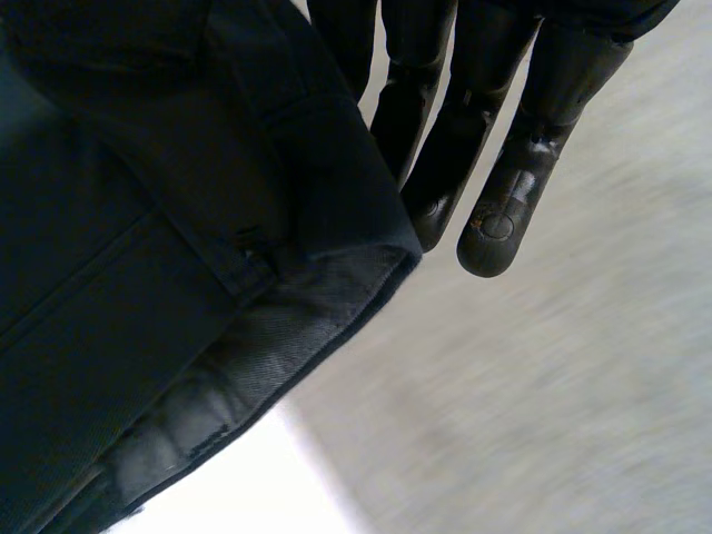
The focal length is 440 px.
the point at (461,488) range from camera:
22.0 in.
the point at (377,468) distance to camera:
23.0 in.
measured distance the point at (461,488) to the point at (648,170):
17.7 in.
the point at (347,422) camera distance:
23.3 in.
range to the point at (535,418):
21.1 in.
